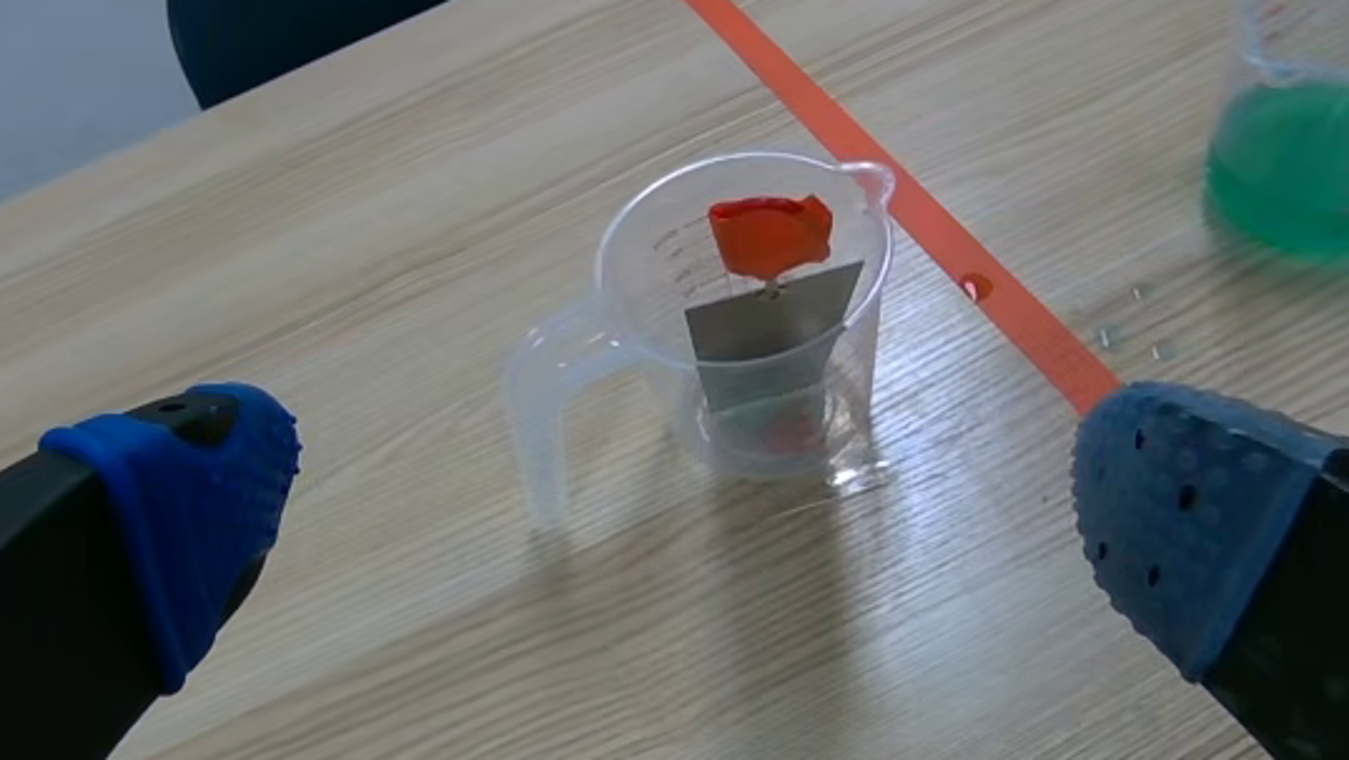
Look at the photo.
Q1. To reach the cup, does the green liquid need to go left or right, judging by the image?
A1. left

Q2. Look at the orange-red tag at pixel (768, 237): is the green liquid to its left or its right in the photo?
A2. right

Q3. i need to know: does the orange-red tag go farther from the camera or closer to the camera when it's moved to the cup?
A3. farther

Q4. Vertical direction only, in the image: which way is the green liquid from the cup, up or down?
A4. up

Q5. Would the gripper, opening to 12mm, be too small for the orange-red tag? Return a boolean.
A5. true

Q6. In terms of distance from the camera, is the green liquid closer or farther than the orange-red tag?
A6. farther

